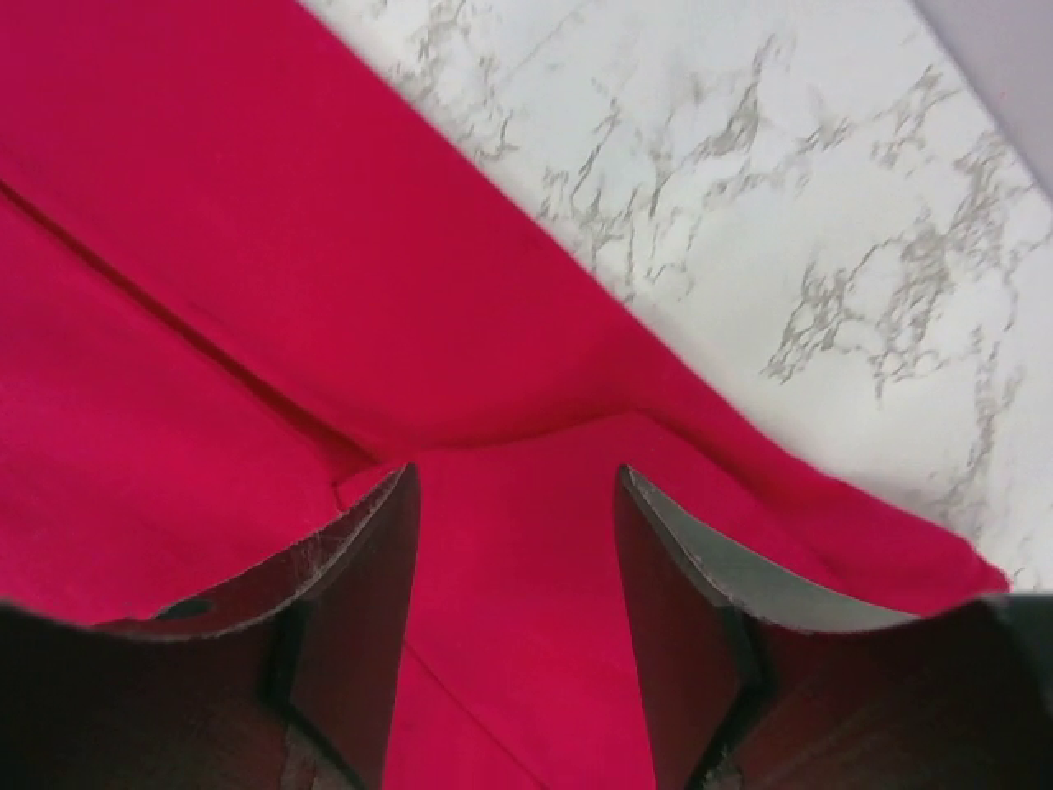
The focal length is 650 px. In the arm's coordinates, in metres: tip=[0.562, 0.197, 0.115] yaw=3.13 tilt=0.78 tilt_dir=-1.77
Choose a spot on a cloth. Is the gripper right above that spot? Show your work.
Cloth: pixel (494, 560)
Where the gripper would land: (472, 429)
Gap right in the image ~ 0.008 m
Gap up in the image ~ -0.051 m
Image right, in the arm's axes = (cos(yaw), sin(yaw)) = (cos(3.13), sin(3.13)) = (-1.000, 0.012)
Image up, in the arm's axes = (-sin(yaw), cos(yaw)) = (-0.012, -1.000)
Move = gap right * image right + gap up * image up = 0.008 * (-1.000, 0.012) + (-0.051) * (-0.012, -1.000) = (-0.007, 0.051) m
New position = tip + move = (0.562, 0.197) + (-0.007, 0.051) = (0.555, 0.248) m
Length of the move = sqrt((-0.007)**2 + 0.051**2) = 0.051 m
Lined up (within 0.02 m)? 0.051 >= 0.02, so no
